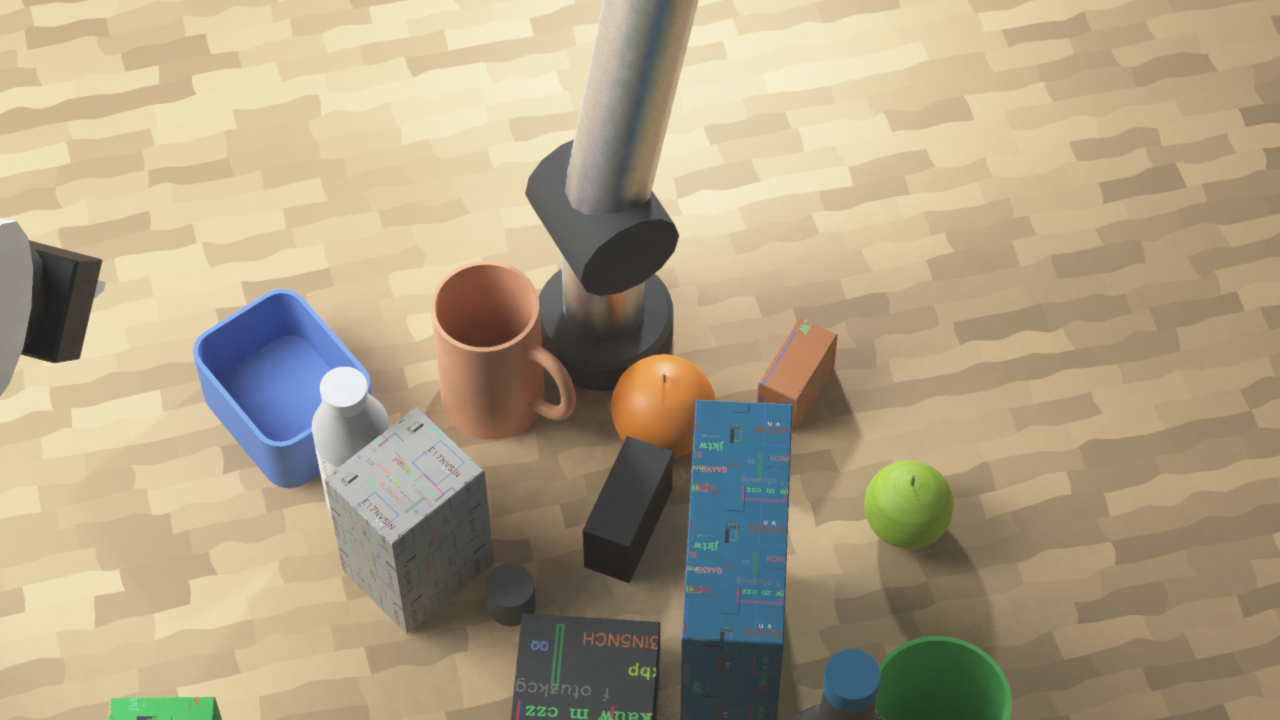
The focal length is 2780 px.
**Question:** how far apart the cylinder seen at (510, 594) and the block seen at (628, 509)
**Answer:** Approximately 0.10 meters.

**Question:** How much further from the lens than the cylinder seen at (510, 594) is the spot at pixel (963, 16)?
**Answer:** Approximately 0.30 meters.

**Question:** What's the distance between the box seen at (411, 519) and the spot at pixel (393, 565)?
**Answer:** Approximately 0.04 meters.

**Question:** Give the depth of the box seen at (411, 519) relative to the camera.
**Answer:** Approximately 1.75 meters.

**Question:** Estimate how far from the lens the block seen at (628, 509) is.
**Answer:** Approximately 1.84 meters.

